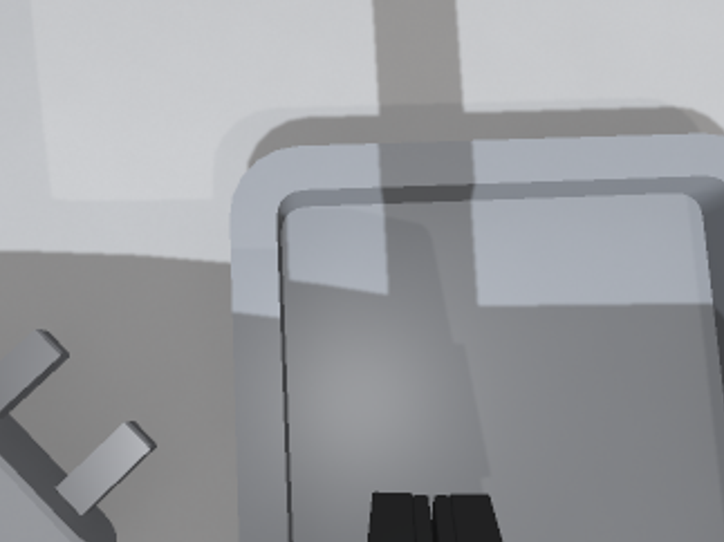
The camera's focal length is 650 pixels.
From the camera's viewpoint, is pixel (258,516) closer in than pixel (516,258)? yes
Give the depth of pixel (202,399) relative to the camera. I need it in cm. ~12.0 centimeters
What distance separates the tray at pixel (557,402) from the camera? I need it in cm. ~11.9 centimeters
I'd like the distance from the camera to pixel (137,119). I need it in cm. ~12.9 centimeters
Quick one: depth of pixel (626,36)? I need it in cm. ~13.7 centimeters
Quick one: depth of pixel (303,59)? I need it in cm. ~13.3 centimeters
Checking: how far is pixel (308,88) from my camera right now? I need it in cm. ~13.2 centimeters
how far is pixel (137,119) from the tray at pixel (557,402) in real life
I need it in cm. ~9.6 centimeters
